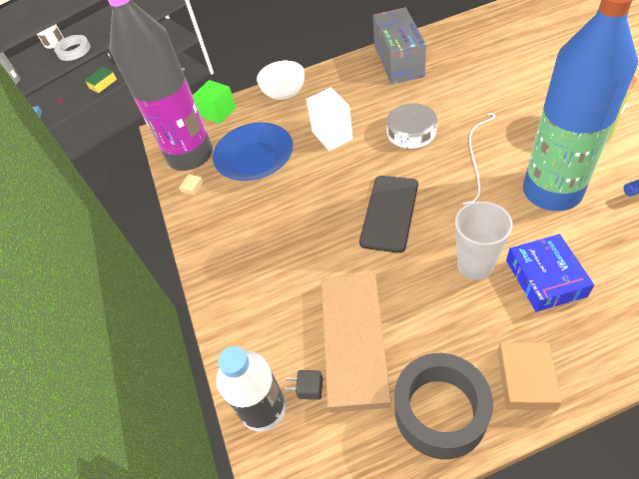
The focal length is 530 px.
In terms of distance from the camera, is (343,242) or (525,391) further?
(343,242)

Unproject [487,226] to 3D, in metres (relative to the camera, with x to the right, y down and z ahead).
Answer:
(0.228, -0.018, 0.715)

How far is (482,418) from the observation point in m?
0.578

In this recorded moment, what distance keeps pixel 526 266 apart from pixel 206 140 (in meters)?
0.570

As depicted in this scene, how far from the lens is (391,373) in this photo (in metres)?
0.671

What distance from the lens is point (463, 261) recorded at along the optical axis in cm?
71.0

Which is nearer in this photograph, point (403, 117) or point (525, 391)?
point (525, 391)

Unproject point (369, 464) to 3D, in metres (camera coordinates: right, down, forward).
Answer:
(0.058, 0.261, 0.610)

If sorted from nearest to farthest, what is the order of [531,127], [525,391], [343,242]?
[525,391]
[343,242]
[531,127]

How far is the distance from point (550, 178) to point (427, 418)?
1.230 ft

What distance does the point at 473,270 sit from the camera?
0.714 meters

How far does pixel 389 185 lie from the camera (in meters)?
0.848

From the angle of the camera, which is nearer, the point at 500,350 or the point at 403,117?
the point at 500,350

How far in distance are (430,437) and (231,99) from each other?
0.710 meters

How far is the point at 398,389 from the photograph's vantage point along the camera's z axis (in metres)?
0.609

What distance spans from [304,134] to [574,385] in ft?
1.947

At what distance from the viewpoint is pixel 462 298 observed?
2.364ft

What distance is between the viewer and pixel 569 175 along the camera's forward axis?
0.724 meters

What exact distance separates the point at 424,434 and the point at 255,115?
2.192 feet

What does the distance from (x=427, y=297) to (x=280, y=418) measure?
10.05 inches

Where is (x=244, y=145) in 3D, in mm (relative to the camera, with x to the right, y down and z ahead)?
(-136, -171, 954)

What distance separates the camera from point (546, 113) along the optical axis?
2.251ft

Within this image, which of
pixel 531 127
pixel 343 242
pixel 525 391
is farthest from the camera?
pixel 531 127
